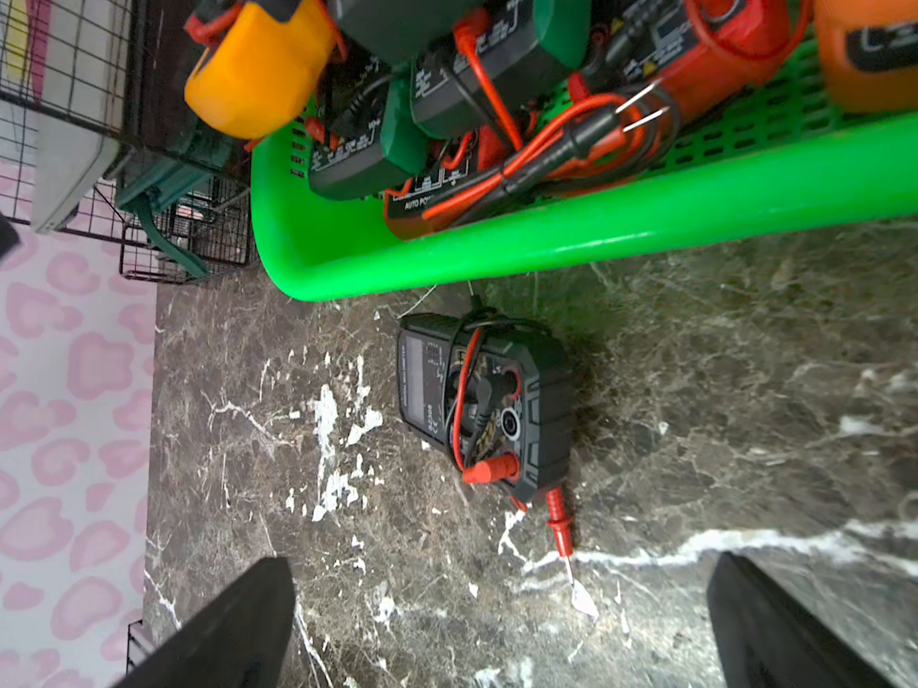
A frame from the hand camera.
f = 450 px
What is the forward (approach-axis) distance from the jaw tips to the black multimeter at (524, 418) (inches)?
3.3 inches.
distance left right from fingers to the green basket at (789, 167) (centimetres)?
Right 5.7 centimetres.
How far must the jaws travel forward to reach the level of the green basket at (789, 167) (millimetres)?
31 millimetres.
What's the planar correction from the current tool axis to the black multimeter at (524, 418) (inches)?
Right 0.4 inches, then down 0.9 inches.
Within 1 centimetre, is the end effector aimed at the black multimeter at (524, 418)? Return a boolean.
False
